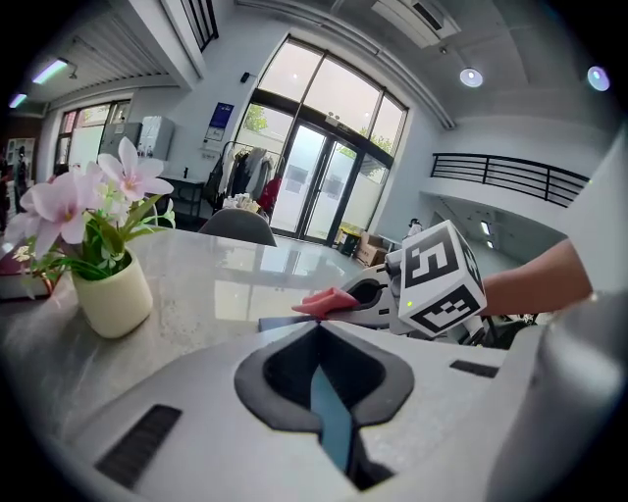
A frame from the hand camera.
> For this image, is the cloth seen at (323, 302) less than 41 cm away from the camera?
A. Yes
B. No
A. Yes
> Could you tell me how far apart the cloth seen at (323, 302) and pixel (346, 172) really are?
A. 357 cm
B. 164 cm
A. 357 cm
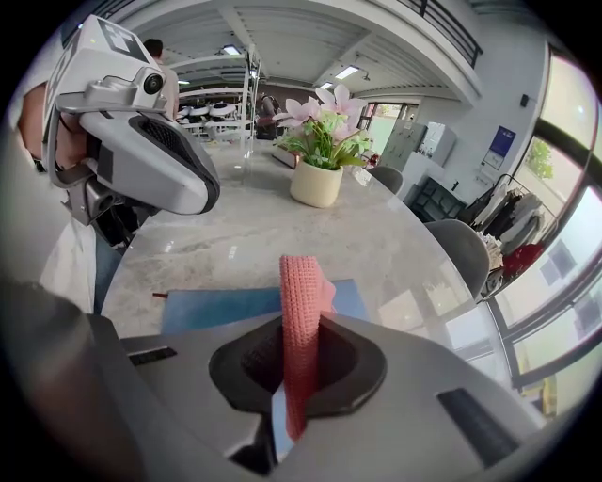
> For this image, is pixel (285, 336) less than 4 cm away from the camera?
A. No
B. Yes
A. No
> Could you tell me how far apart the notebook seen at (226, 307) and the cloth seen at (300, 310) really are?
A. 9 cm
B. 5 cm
A. 9 cm
